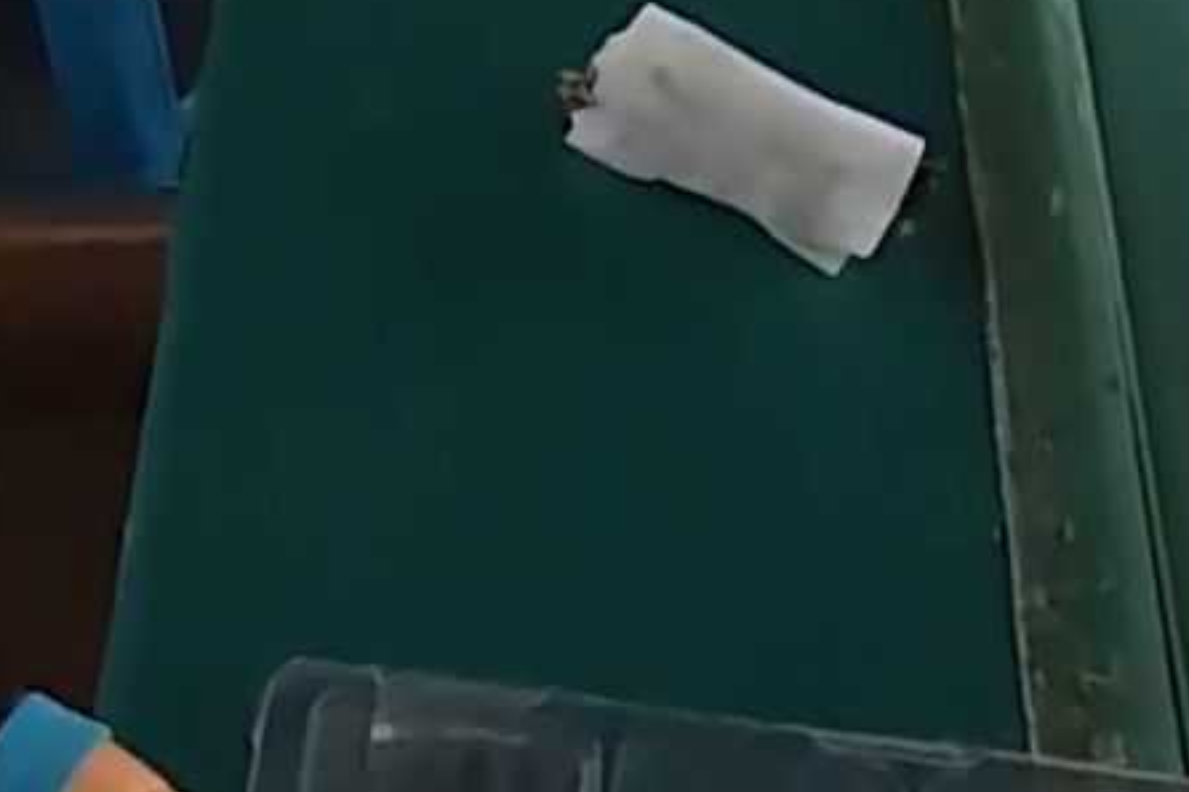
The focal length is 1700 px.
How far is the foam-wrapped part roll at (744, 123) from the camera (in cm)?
64.5
